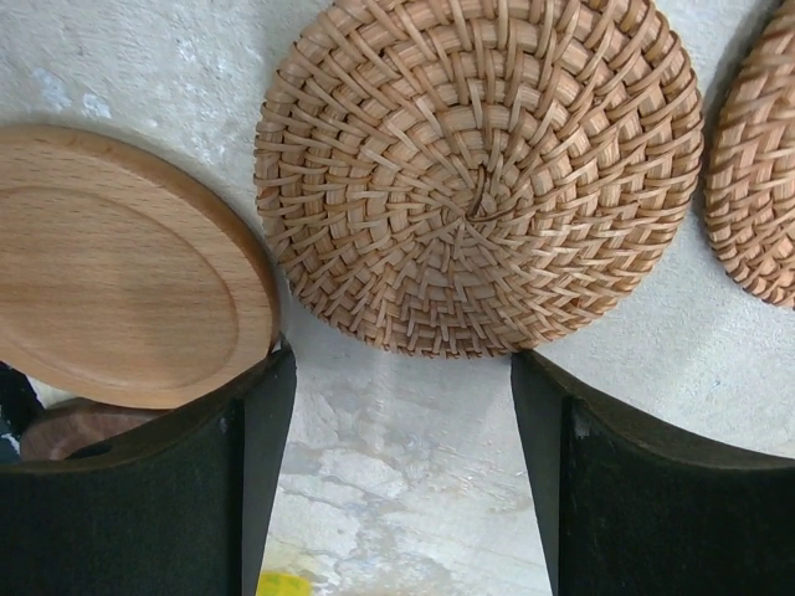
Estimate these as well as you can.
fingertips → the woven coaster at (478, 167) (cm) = 6.7
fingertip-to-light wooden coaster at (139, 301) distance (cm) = 7.4
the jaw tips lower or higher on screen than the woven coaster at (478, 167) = lower
